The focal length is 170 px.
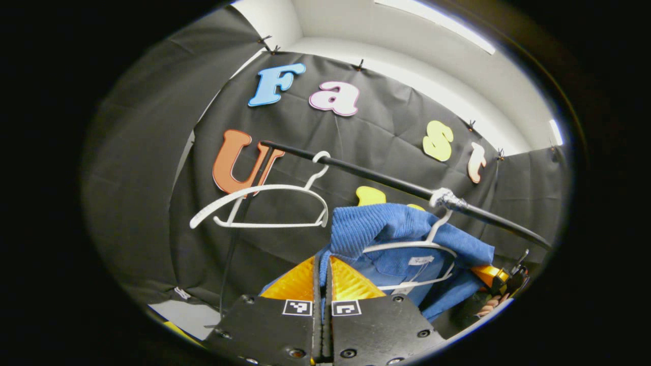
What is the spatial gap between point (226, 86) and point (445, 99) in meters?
1.195

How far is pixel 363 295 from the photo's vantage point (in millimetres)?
76

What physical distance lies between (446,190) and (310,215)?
1.500 feet

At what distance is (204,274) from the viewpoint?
1.950ft

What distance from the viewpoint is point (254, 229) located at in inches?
21.70

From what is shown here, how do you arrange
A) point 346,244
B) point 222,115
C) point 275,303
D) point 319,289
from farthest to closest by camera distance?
point 222,115 → point 346,244 → point 319,289 → point 275,303

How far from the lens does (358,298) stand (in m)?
0.073

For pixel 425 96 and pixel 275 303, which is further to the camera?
pixel 425 96

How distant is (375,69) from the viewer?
2.064 ft

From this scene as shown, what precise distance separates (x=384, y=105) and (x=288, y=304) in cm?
76.1

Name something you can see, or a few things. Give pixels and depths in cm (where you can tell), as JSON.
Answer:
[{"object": "bare white hanger", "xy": [264, 206]}, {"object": "blue garment", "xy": [386, 229]}, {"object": "black rail", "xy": [386, 180], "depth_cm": 21.3}]

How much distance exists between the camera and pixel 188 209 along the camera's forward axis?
54.4 cm

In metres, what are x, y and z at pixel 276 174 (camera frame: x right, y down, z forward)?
(-0.170, -0.048, 0.560)

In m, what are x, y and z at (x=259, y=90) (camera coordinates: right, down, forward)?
(-0.278, -0.469, 0.546)

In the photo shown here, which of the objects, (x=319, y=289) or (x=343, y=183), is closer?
(x=319, y=289)

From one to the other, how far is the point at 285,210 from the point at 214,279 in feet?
2.220

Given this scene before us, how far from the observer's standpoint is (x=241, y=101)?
542 mm

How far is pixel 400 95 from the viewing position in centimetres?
59.8
